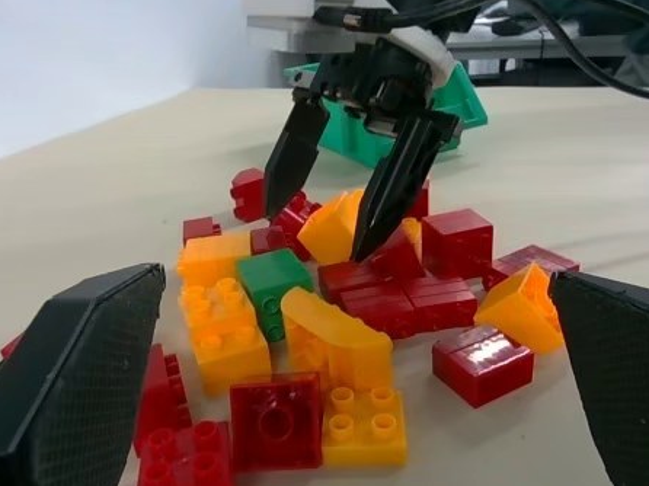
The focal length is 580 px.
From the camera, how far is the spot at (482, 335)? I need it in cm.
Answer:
Around 25.3 cm
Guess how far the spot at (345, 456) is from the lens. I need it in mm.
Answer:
Around 211 mm
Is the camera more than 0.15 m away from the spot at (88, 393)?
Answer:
No
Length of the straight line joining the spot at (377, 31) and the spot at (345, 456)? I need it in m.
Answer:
Around 0.191 m
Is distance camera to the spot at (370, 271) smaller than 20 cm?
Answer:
No
